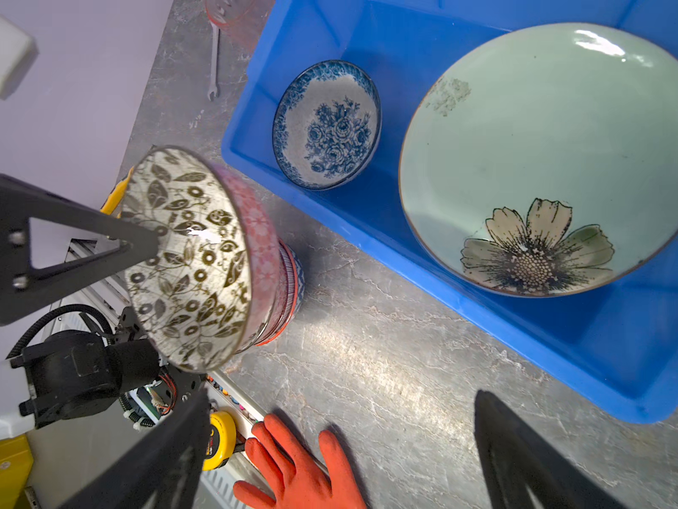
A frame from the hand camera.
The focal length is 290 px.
**am i right that the blue flower bowl at (329, 126) is further from camera than the big mint green plate at (555, 146)
True or false?**
True.

**What's the distance to pixel (602, 34) from the camera position?**
199 mm.

**Ranking pixel (248, 90) and pixel (184, 403) by distance from the camera, which comes out farther?**
Pixel (248, 90).

**How far does pixel (401, 199) lie from the point of view of this shot?**
253 mm.

**Give the depth of pixel (416, 390) relative to the camera.**
288 mm.

**Quick one: depth of pixel (209, 29)?**
442 mm.

